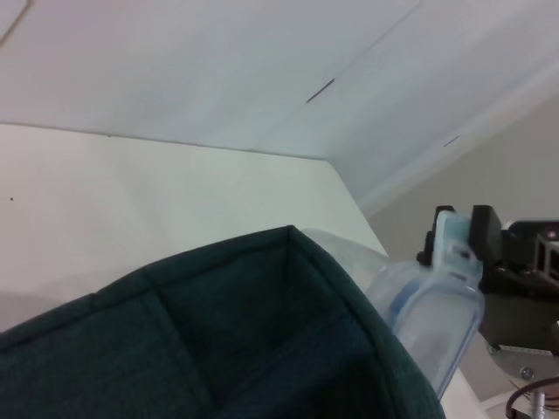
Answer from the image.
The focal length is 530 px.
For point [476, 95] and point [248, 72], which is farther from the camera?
Point [476, 95]
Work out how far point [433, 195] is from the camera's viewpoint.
1473 millimetres
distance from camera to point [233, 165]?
637 millimetres
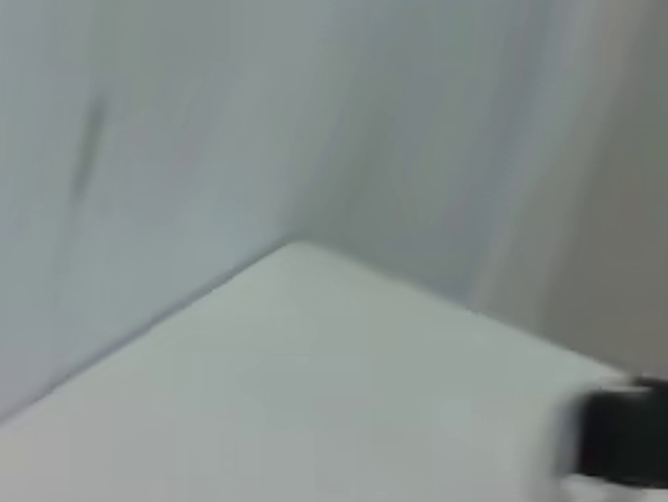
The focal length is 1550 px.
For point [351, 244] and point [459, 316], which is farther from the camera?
Point [351, 244]
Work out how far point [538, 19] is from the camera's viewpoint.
1239 millimetres
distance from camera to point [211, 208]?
806 millimetres
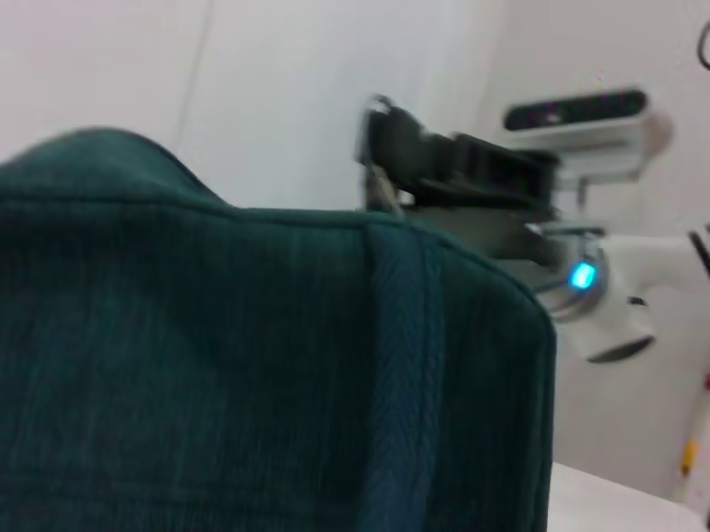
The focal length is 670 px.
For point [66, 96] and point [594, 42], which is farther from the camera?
Point [594, 42]
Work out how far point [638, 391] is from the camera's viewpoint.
1289 millimetres
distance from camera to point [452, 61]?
1238 millimetres
